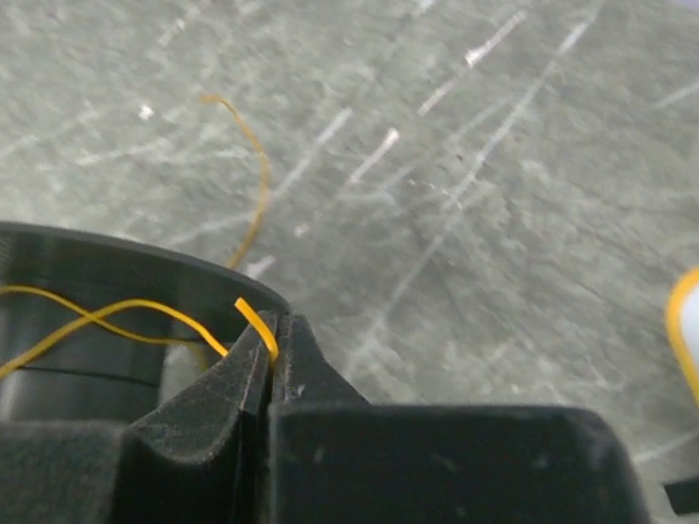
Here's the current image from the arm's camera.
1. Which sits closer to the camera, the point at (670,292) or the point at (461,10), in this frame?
The point at (670,292).
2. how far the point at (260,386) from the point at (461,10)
36.3 cm.
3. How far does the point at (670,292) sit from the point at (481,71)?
17.0 cm.
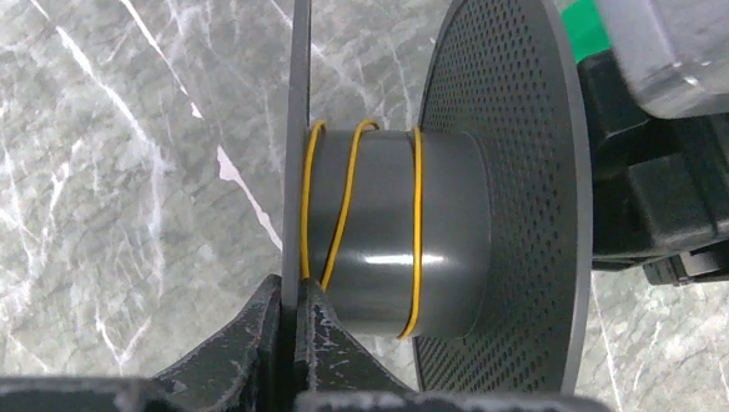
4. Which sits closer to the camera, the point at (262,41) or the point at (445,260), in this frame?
The point at (445,260).
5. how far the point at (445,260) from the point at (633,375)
24.4 cm.
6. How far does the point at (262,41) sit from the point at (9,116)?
14.9 cm.
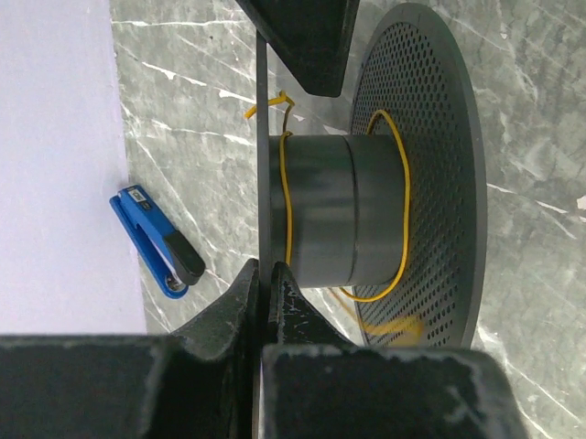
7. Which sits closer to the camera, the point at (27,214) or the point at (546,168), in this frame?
The point at (546,168).
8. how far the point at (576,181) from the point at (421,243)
12.9 cm.
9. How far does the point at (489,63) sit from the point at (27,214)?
47.3 cm.
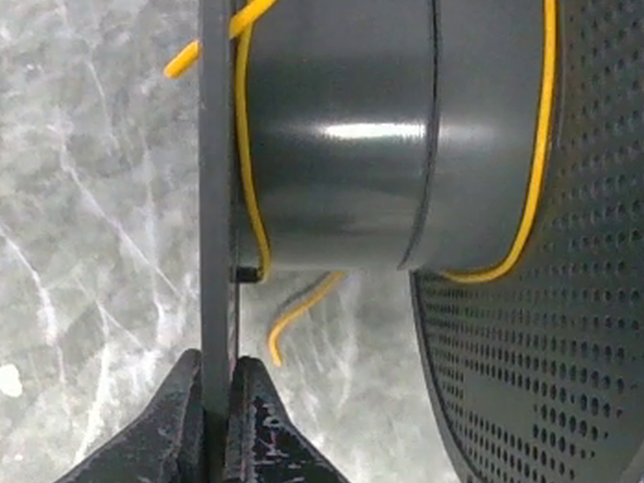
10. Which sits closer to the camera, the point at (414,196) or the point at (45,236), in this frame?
The point at (414,196).
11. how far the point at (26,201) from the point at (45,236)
1.4 cm.
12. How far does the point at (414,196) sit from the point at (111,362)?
16.0 cm.
